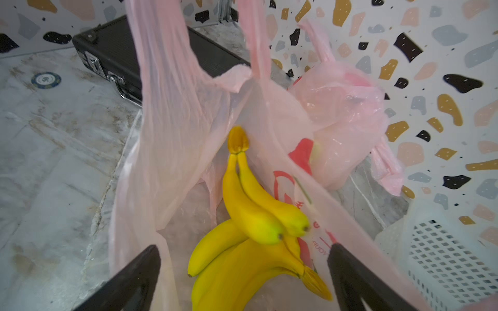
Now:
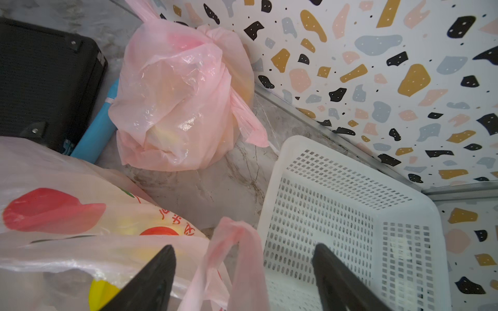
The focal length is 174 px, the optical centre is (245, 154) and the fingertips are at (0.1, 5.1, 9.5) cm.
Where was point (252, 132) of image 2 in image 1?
[387, 174]
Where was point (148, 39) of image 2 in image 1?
[329, 70]
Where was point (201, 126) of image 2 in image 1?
[352, 148]
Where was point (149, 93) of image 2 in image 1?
[318, 106]
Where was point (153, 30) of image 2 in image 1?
[334, 67]
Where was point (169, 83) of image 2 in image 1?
[337, 105]
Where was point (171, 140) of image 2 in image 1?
[317, 150]
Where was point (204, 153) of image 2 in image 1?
[341, 173]
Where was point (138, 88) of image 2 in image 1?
[310, 100]
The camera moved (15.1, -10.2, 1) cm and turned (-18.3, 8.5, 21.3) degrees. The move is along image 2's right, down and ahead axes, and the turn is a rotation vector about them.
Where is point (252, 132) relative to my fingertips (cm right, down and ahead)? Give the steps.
In image 1: (387, 174)
Lens distortion: small
Without the rotation = (387, 174) rotated by (18.3, -8.5, -21.3) degrees = (343, 73)
Parallax in x = 343 − 252 = 91 px
Pixels from centre = 343 − 245 = 98 px
Depth = (focal length × move right − pixels from centre × move ahead) / parallax = (174 × 15.1 − 98 × 1) / 91 = (2627.4 − 98) / 91 = 2529.4 / 91 = 27.8 cm
Right of the camera ≈ 1.1 cm
Down from the camera ≈ -3.3 cm
Offset = (right, down, depth) − fingertips = (1.1, -3.3, 27.8) − (0.1, 5.1, 9.5) = (1.0, -8.4, 18.3) cm
Between the fingers? no
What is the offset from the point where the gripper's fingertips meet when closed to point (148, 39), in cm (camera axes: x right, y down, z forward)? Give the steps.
In image 1: (329, 70)
Lens distortion: small
Without the rotation = (329, 70) rotated by (18.3, -8.5, -21.3) degrees = (263, -35)
Parallax in x = 263 − 148 = 115 px
Pixels from centre = 263 − 245 = 18 px
Depth = (focal length × move right − pixels from centre × move ahead) / parallax = (174 × 15.1 − 18 × 1) / 115 = (2627.4 − 18) / 115 = 2609.4 / 115 = 22.7 cm
Right of the camera ≈ -12.6 cm
Down from the camera ≈ -14.1 cm
Offset = (right, down, depth) − fingertips = (-12.6, -14.1, 22.7) − (0.1, 5.1, 9.5) = (-12.7, -19.2, 13.2) cm
Between the fingers? no
